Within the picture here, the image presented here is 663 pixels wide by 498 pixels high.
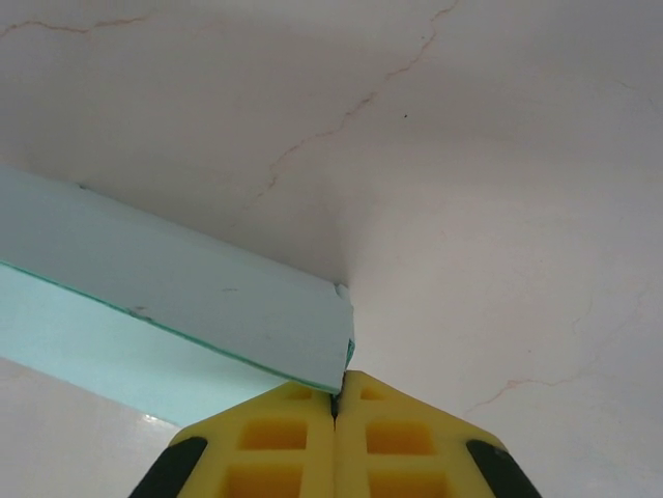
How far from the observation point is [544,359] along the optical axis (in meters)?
0.211

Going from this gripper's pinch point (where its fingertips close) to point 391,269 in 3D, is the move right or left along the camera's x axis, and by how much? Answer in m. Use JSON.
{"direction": "right", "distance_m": 0.031}

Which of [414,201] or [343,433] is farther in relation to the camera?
[414,201]

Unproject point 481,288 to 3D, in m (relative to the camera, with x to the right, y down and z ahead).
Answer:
(0.079, 0.021, 0.211)

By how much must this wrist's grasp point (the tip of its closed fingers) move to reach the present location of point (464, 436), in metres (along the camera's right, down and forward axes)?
(0.020, -0.003, -0.029)

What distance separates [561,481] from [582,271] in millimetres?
113

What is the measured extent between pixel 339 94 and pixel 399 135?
37 millimetres

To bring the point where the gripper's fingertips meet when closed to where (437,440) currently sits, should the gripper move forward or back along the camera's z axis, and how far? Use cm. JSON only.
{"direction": "back", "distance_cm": 2.9}

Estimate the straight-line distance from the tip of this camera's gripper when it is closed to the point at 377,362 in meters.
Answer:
0.126

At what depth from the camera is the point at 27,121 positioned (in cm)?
21.4

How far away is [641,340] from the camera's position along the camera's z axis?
209mm

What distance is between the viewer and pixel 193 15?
20.8cm

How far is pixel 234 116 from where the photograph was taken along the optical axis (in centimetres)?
21.0

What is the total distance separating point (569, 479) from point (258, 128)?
248 mm

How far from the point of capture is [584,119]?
204 mm

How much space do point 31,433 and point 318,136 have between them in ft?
0.743

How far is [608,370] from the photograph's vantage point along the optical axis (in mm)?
211

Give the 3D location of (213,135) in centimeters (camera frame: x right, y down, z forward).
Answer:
(-6.0, -5.9, 21.1)

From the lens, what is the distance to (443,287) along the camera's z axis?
0.693ft

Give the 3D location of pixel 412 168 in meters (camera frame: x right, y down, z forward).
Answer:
(0.043, -0.041, 0.208)

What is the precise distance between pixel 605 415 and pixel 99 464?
0.275 m

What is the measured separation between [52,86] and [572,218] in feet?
0.917

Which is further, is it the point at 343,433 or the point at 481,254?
the point at 481,254

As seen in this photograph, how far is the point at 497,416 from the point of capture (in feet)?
0.702
